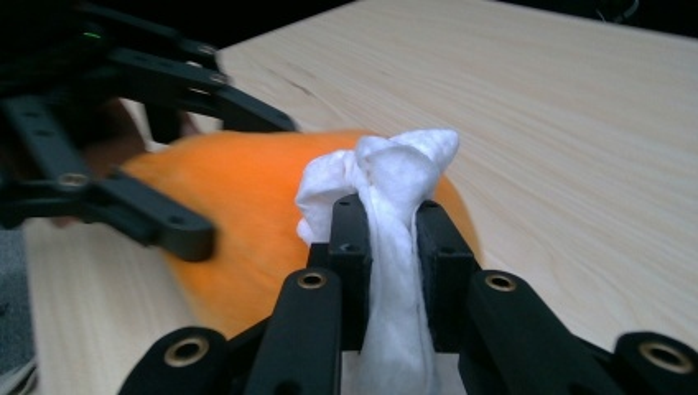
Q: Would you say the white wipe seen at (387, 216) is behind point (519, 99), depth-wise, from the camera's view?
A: No
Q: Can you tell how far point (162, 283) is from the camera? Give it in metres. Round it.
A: About 0.22 metres.
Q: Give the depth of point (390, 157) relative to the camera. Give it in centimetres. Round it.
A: Roughly 10 centimetres.
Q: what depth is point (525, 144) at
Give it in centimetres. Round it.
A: That's 27 centimetres.
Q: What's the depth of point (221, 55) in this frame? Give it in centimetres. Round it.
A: Close to 48 centimetres.
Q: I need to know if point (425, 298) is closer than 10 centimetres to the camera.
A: Yes
